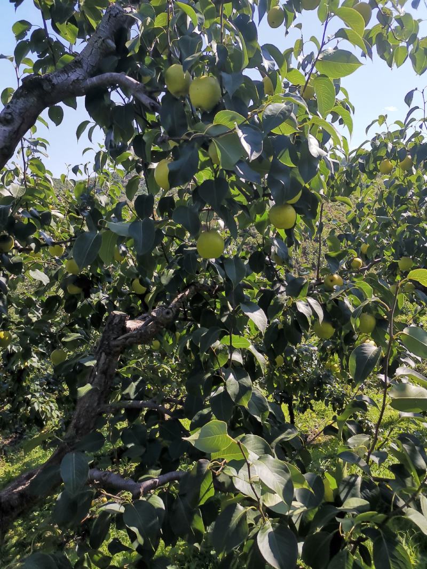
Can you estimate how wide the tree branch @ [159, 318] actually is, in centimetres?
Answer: 5.3 cm
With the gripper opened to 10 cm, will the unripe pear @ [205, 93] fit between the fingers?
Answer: yes
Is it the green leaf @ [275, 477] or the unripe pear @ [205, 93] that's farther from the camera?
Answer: the unripe pear
